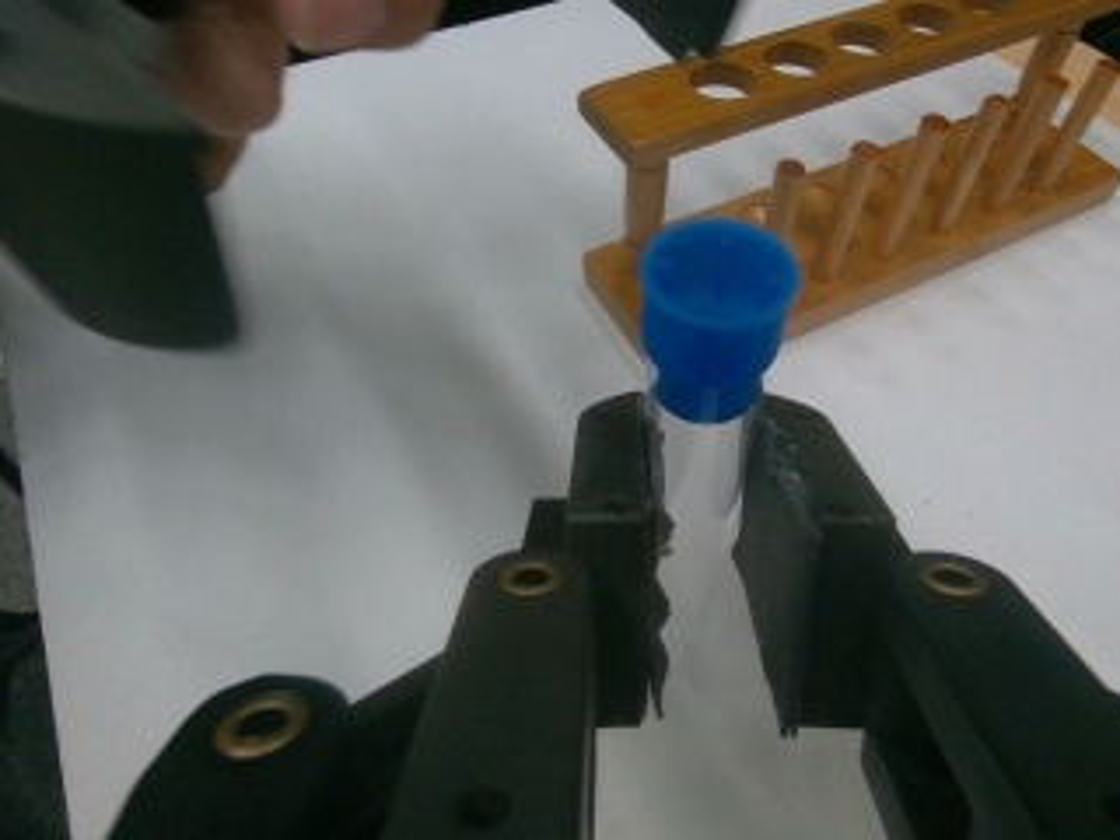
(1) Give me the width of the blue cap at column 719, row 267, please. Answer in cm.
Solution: About 1.3 cm.
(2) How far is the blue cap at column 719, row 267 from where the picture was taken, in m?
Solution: The blue cap at column 719, row 267 sits about 0.067 m away.
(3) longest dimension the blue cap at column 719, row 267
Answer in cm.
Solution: Probably 2.0 cm.
